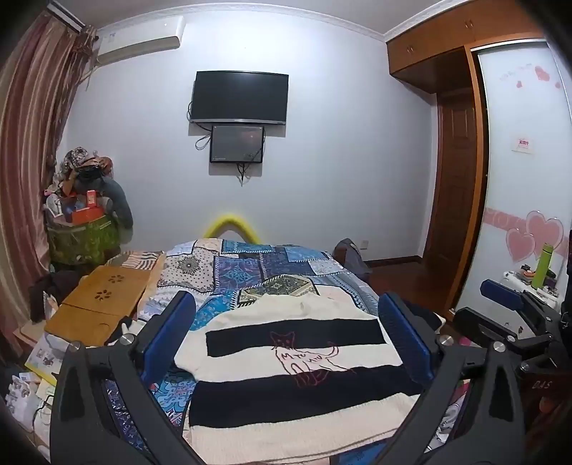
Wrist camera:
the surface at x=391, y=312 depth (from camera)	0.3 ft
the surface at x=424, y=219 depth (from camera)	7.3 ft
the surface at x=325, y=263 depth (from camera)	3.1 ft
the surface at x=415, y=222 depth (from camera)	7.2 ft
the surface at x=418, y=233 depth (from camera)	7.4 ft
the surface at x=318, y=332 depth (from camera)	1.5 ft
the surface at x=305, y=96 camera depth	5.2 ft
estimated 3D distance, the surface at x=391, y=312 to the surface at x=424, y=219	8.6 ft
